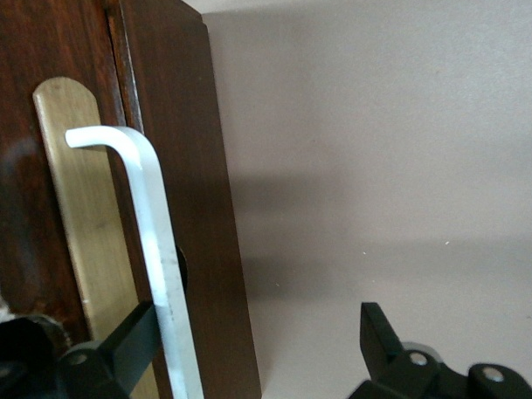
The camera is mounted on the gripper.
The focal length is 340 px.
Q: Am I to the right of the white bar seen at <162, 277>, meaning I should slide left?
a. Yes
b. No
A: a
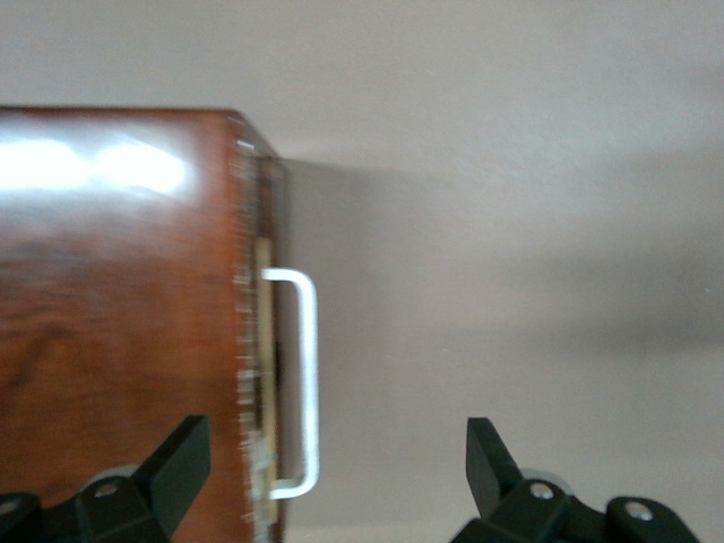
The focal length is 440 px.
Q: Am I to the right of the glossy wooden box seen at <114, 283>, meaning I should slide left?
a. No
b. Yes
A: b
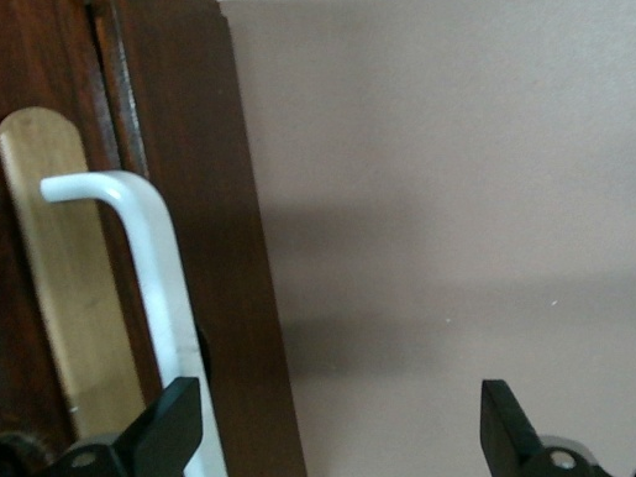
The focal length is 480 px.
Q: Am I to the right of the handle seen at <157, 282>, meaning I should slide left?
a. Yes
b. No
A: a
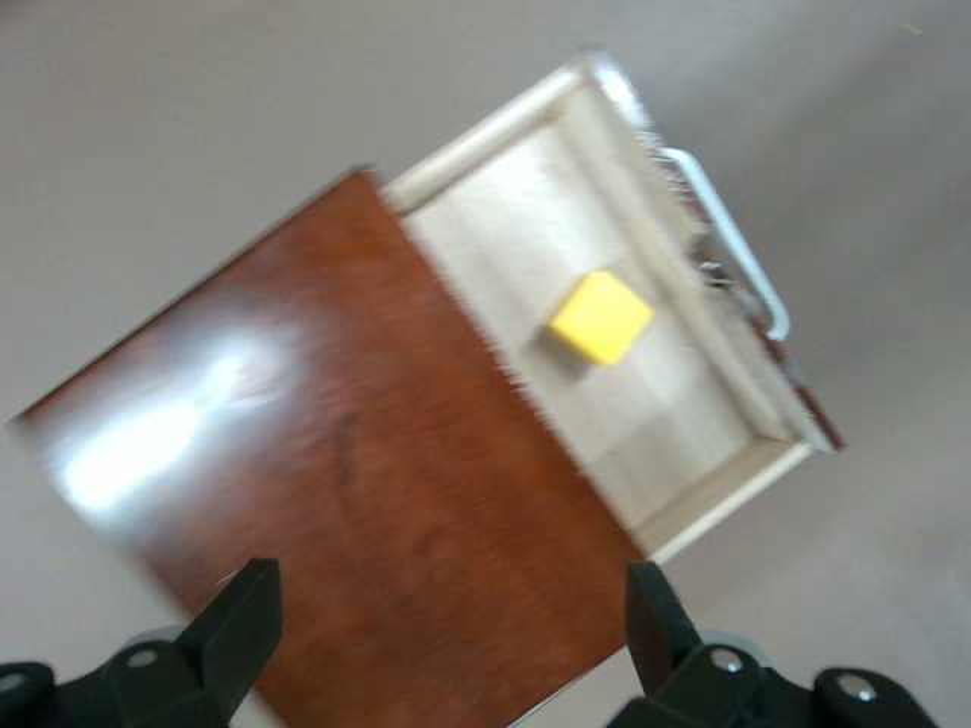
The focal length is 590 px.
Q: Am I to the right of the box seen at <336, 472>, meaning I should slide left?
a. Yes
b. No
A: a
